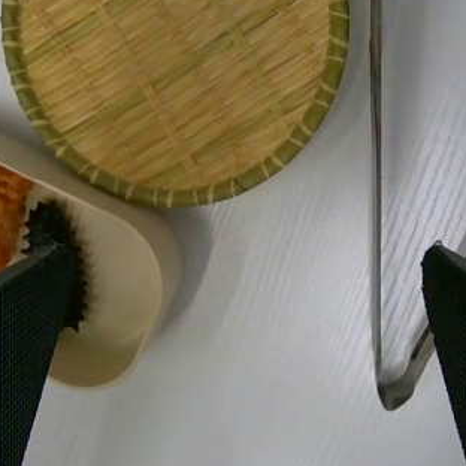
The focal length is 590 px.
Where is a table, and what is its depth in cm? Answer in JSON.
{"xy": [274, 454], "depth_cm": 34.3}
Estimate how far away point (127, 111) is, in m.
0.31
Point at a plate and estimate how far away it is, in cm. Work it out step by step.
Position in the image: (174, 23)
Edges: (0, 20), (350, 20)
Size in pixels = 350 - 0 = 350 px
Actual size ≈ 17.8 cm
Depth = focal length · actual size / size in pixels = 590 · 17.8 / 350 = 30.0 cm
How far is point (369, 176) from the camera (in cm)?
30.4
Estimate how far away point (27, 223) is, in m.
0.33
